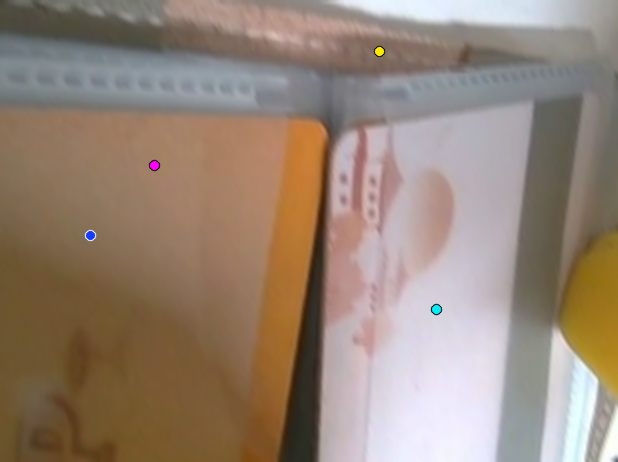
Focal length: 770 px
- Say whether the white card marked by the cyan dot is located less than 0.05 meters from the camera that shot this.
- No
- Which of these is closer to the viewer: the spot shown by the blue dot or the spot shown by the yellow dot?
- The spot shown by the blue dot
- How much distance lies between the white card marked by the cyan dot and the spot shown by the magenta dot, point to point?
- 0.045 meters
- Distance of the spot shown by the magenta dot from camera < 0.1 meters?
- Yes
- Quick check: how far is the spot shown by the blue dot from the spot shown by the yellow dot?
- 0.044 meters
